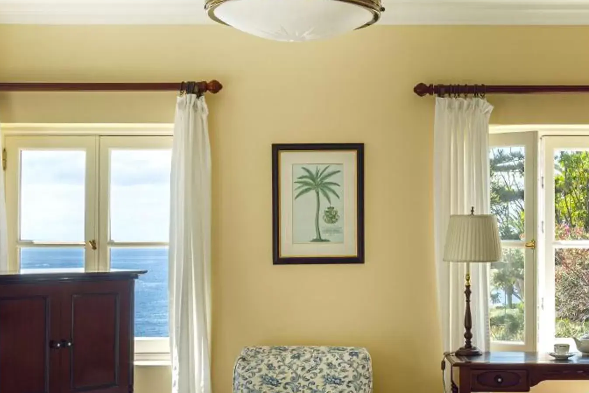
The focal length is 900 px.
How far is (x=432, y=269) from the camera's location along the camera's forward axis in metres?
5.37

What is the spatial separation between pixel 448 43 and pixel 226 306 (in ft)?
6.83

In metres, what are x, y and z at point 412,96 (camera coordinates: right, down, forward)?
(0.72, -0.61, 5.45)

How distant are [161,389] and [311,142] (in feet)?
5.76

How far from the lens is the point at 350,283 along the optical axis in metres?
5.42

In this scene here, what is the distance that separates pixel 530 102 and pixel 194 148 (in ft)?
6.66

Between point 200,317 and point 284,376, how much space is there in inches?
24.8

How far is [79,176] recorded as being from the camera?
18.9ft

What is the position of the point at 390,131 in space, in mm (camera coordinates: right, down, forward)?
(585, -391, 5444)

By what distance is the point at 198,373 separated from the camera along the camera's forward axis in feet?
17.3

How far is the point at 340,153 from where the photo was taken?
5465 mm

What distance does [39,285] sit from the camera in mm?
4718

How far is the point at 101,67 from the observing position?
562 centimetres

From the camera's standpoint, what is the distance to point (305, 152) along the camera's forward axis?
548 centimetres

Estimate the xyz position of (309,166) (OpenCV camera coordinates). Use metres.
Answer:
(0.10, -0.18, 5.48)

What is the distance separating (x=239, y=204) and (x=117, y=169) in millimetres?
837

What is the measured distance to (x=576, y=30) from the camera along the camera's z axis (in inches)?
213

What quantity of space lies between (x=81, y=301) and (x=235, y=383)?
37.1 inches
